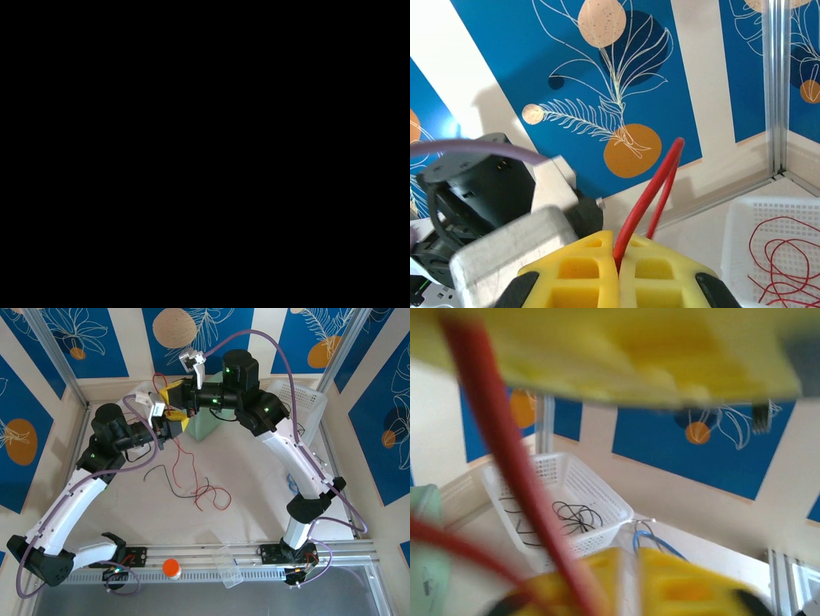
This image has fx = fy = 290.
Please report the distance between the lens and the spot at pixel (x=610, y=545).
approx. 27.4 inches

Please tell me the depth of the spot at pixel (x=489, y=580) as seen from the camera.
approx. 22.5 inches

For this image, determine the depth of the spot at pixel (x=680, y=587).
approx. 2.8 inches

